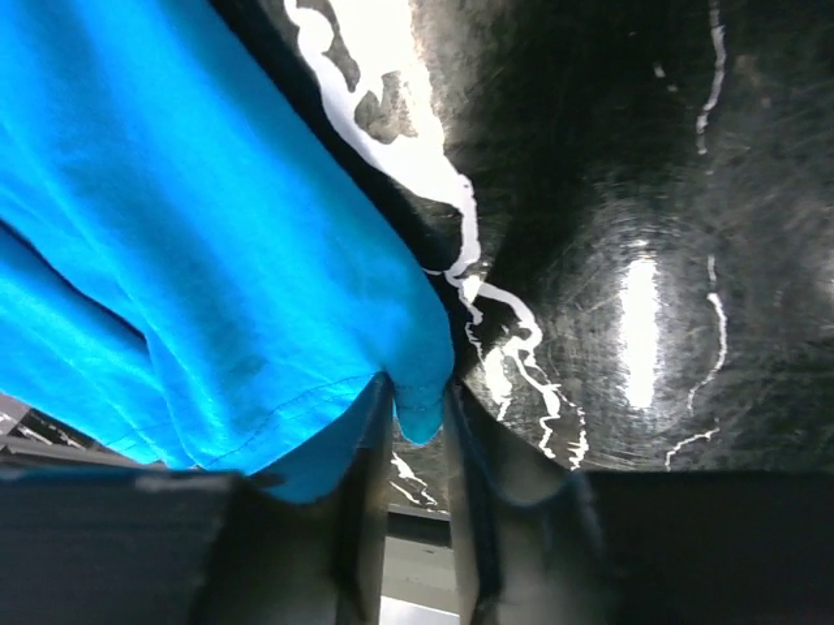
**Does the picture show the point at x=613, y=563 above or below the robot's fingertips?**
Below

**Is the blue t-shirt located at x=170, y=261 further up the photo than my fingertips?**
Yes

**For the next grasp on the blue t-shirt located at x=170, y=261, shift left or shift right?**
Left

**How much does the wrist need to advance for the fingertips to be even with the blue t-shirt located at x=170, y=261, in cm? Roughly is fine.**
Approx. 1 centimeter

